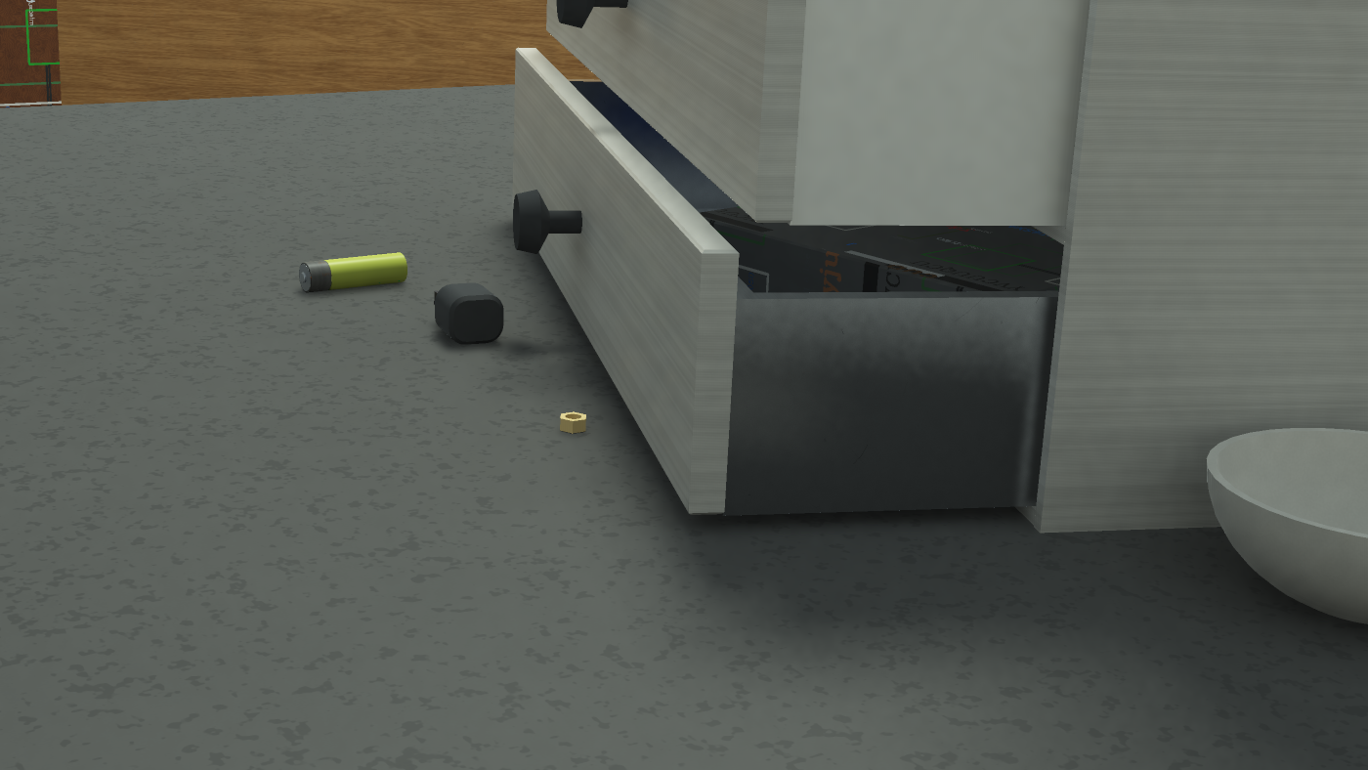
the charger located at (468, 313) range from camera: 0.83 metres
camera distance difference the nut located at (573, 422) vs pixel (1058, 768): 0.23 metres
sensor-to-battery located at (353, 272) distance: 0.91 metres
sensor-to-pixel (1273, 765) distance: 0.50 metres
pixel (1101, 611) camera depth: 0.59 metres
